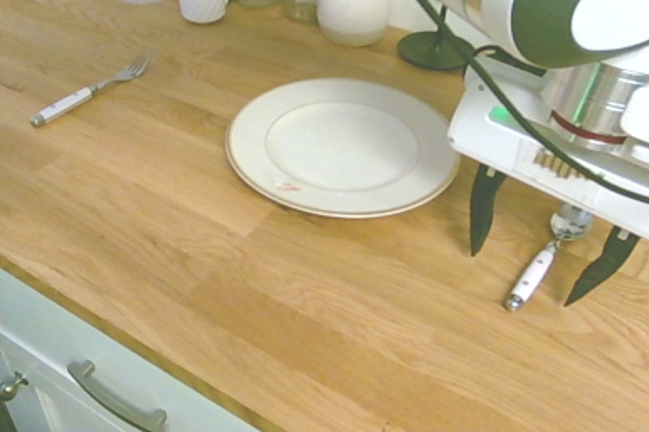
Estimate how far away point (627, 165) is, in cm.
46.6
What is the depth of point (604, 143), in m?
0.459
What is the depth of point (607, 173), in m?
0.475
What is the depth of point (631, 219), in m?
0.477
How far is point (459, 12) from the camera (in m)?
0.414
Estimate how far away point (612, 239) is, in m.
0.500
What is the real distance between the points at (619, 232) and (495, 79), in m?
0.146
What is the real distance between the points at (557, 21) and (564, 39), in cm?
1.2
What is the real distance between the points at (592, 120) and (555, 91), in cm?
3.2
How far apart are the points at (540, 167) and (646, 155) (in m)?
0.079
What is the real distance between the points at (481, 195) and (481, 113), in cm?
7.8
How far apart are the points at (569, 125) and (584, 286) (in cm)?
14.5
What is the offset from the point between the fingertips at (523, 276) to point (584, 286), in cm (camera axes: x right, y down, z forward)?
3.0, 0.1, -4.7
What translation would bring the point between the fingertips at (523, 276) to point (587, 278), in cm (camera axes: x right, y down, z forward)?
3.0, -0.7, -5.2
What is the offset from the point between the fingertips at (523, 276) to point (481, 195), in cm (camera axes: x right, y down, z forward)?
-4.2, -7.1, -1.7
